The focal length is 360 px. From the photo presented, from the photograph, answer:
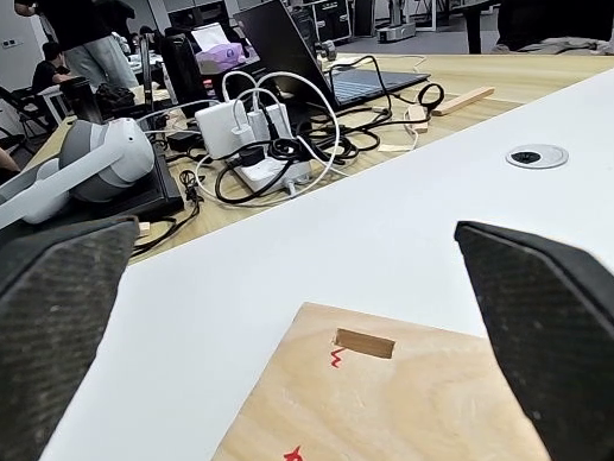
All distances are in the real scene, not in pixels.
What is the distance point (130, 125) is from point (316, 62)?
391 millimetres

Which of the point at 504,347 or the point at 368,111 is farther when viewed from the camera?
the point at 368,111

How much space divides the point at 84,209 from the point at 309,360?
1.407 ft

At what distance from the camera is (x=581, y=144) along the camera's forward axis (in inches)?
15.97

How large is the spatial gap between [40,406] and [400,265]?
0.272 m

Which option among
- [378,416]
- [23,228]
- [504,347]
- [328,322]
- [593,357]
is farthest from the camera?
[23,228]

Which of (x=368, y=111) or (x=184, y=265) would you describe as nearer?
(x=184, y=265)

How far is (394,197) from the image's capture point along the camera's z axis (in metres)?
0.394

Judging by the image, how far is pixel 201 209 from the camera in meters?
0.485

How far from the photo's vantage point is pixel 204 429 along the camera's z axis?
216 millimetres

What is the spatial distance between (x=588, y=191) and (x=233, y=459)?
359 millimetres

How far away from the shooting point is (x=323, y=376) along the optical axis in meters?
0.201

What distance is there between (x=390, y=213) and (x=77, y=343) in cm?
33.2

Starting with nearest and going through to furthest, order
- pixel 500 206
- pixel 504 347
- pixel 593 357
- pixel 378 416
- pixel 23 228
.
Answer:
1. pixel 593 357
2. pixel 504 347
3. pixel 378 416
4. pixel 500 206
5. pixel 23 228

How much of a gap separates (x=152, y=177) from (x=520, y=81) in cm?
66.1

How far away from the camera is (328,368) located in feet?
0.671

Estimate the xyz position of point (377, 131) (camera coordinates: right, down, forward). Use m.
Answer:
(0.118, -0.168, 0.603)

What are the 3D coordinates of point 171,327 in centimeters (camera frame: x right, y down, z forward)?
(-11.1, 7.9, 29.5)

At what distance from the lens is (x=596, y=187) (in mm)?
337

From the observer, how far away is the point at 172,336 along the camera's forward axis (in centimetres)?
28.5

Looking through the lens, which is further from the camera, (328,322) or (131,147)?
(131,147)

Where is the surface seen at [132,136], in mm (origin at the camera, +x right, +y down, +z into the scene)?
(-241, -130, 487)

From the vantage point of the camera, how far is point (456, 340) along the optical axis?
0.674ft
